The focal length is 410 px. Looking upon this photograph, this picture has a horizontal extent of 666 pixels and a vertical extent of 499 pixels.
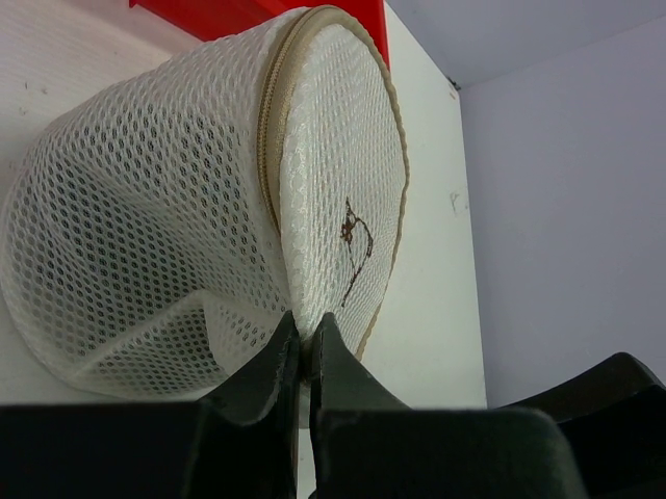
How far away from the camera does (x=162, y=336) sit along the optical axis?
167 mm

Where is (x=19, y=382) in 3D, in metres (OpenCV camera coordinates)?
(-0.148, 0.060, 0.186)

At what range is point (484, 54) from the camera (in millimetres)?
774

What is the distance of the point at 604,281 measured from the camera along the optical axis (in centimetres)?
69.6

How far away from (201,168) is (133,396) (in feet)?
0.419

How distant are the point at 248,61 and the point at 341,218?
0.058 meters

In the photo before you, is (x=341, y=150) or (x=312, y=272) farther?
(x=341, y=150)

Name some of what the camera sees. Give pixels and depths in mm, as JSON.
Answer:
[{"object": "laundry bag", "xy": [156, 198], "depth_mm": 136}]

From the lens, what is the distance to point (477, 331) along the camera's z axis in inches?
29.05

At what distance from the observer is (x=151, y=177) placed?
0.133 metres

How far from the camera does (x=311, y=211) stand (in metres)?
0.120

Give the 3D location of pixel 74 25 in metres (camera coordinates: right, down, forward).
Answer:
(-0.150, -0.129, 0.227)

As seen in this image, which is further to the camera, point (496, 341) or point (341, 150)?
point (496, 341)

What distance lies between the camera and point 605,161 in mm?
719

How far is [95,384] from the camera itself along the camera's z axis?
0.614ft

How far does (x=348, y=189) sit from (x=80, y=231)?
4.03 inches

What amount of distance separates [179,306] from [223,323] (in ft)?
0.069

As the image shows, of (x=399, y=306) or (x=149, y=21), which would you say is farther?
(x=399, y=306)
